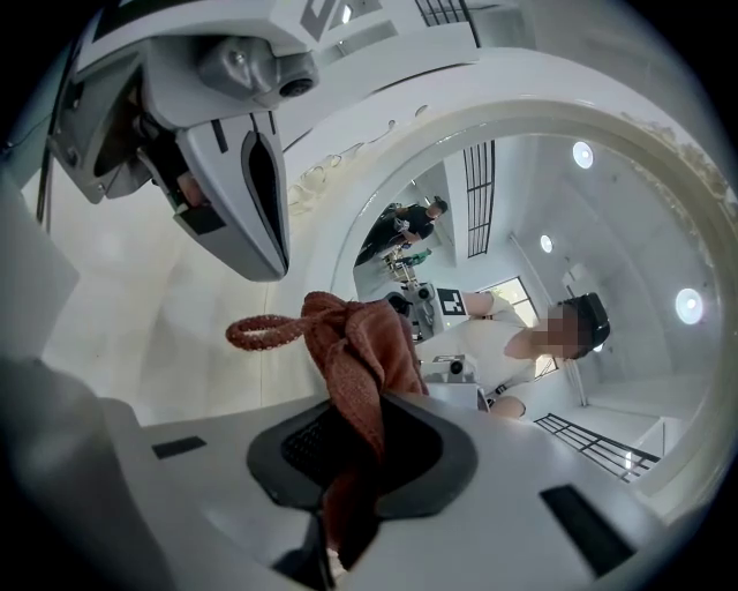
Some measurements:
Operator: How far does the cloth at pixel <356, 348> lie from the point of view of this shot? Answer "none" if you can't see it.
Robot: Roughly 9.6 cm from the viewpoint.
